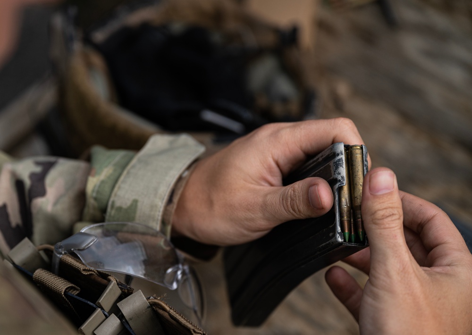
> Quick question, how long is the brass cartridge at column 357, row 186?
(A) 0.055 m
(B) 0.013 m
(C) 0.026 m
A
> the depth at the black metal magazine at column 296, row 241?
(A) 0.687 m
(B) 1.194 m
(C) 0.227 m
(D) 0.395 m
D
